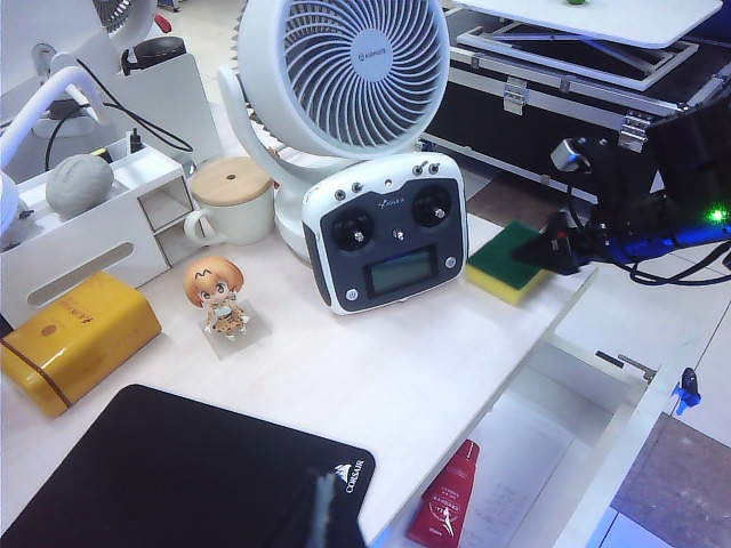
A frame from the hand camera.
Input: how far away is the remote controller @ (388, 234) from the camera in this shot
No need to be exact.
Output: about 0.53 m
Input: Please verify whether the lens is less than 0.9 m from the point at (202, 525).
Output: yes
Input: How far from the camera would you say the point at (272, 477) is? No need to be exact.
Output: about 0.45 m
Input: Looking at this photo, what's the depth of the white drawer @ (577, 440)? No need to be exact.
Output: about 0.62 m
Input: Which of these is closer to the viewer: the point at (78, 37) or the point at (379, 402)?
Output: the point at (379, 402)
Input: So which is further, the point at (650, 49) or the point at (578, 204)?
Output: the point at (578, 204)
